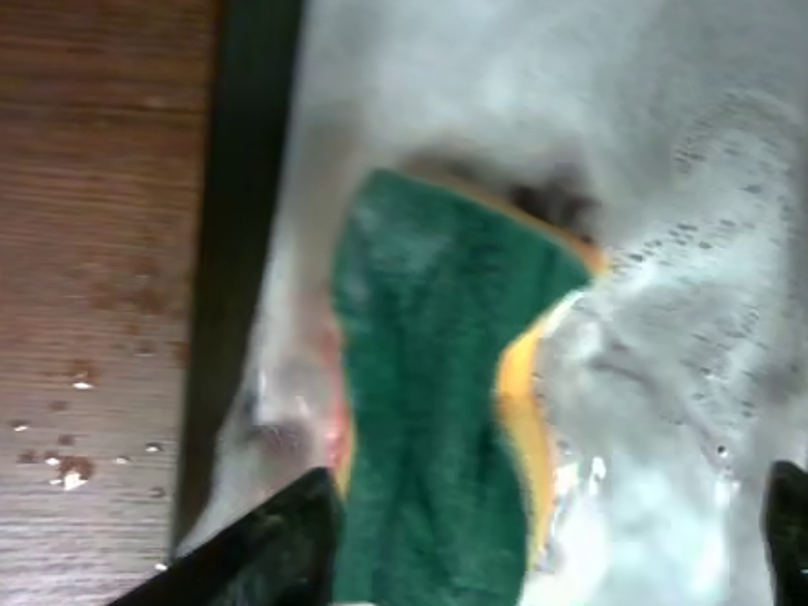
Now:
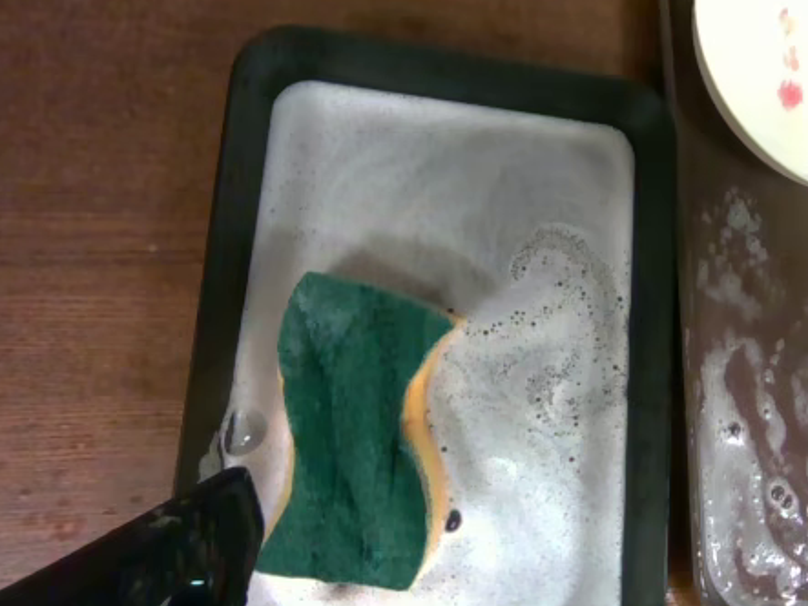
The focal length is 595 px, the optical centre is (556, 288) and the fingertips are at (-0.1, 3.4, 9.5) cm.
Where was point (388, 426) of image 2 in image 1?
[478, 414]
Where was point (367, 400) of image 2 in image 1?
[453, 378]
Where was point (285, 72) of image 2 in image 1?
out of view
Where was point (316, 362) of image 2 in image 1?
[386, 309]
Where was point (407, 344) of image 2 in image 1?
[517, 300]
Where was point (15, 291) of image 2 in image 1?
out of view
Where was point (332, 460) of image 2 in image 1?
[404, 449]
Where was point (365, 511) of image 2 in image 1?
[443, 524]
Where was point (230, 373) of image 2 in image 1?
[256, 302]
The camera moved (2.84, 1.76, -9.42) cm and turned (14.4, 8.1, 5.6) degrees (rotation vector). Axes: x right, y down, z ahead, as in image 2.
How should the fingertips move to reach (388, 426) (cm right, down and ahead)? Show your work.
Same point in image 1: (478, 414)
Lens distortion: small
Without the rotation = (478, 414) rotated by (-14.4, -8.1, -5.6) degrees = (400, 602)
Parallax in y = 602 - 426 = 176 px
Pixels from centre = 602 - 288 = 314 px
Depth = (focal length * move down - pixels from centre * move ahead) / parallax = (595 * 1.76 - 314 * (-9.42)) / 176 = (1047.2 - (-2957.88)) / 176 = 4005.08 / 176 = 22.8 cm
Right of the camera = (x - centre x) * depth / focal length = (388 - 556) * 22.8 / 595 = -6.4 cm
Down from the camera = (y - centre y) * depth / focal length = (426 - 288) * 22.8 / 595 = 5.3 cm
Offset = (right, down, depth) - fingertips = (-6.4, 5.3, 22.8) - (-0.1, 3.4, 9.5) = (-6.3, 1.9, 13.3) cm
Would the fingertips close on that exact spot? no
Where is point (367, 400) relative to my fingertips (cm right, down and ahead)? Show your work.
Same point in image 1: (453, 378)
Lens distortion: small
Without the rotation = (453, 378) rotated by (-14.4, -8.1, -5.6) degrees = (370, 563)
Parallax in y = 563 - 400 = 163 px
Pixels from centre = 563 - 288 = 275 px
Depth = (focal length * move down - pixels from centre * move ahead) / parallax = (595 * 1.76 - 275 * (-9.42)) / 163 = (1047.2 - (-2590.5)) / 163 = 3637.7 / 163 = 22.3 cm
Right of the camera = (x - centre x) * depth / focal length = (367 - 556) * 22.3 / 595 = -7.1 cm
Down from the camera = (y - centre y) * depth / focal length = (400 - 288) * 22.3 / 595 = 4.2 cm
Offset = (right, down, depth) - fingertips = (-7.1, 4.2, 22.3) - (-0.1, 3.4, 9.5) = (-7.0, 0.8, 12.8) cm
Would the fingertips close on that exact spot? no
